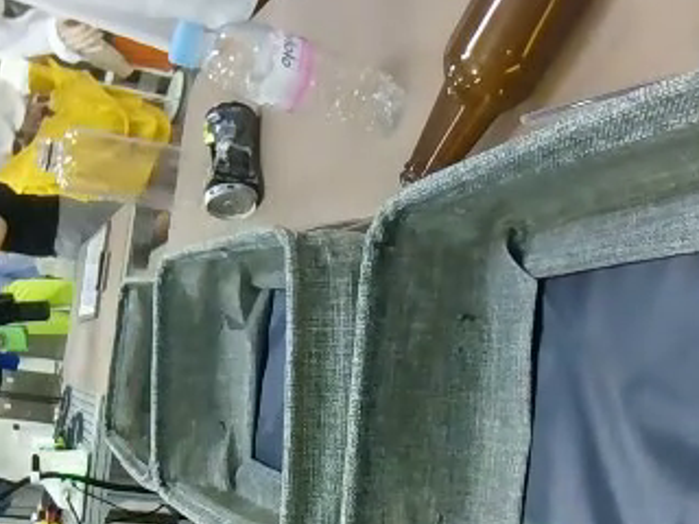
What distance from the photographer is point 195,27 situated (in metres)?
0.518

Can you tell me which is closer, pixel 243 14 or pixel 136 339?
pixel 136 339

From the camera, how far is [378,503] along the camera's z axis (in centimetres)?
38.4

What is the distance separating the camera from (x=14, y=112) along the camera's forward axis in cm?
236.0

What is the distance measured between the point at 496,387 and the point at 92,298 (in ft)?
8.282

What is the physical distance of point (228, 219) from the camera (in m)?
0.924

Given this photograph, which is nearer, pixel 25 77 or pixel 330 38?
pixel 330 38

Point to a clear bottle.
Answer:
(267,70)

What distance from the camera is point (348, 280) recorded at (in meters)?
0.480

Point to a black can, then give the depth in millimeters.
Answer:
[232,156], 837 millimeters

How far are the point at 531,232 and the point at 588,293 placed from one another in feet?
0.165

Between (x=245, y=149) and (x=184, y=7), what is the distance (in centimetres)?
50.7

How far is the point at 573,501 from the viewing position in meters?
0.348

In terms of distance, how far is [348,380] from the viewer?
18.53 inches

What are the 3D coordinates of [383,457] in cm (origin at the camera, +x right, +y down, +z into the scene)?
(1.8, 9.8, 39.0)

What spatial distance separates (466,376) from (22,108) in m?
2.331

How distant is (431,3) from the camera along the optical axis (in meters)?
0.565

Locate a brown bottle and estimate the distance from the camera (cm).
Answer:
[503, 29], 40.6 cm

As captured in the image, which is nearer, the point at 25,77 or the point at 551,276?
the point at 551,276

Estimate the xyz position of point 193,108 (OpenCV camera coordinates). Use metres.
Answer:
(-0.238, -0.242, 1.197)
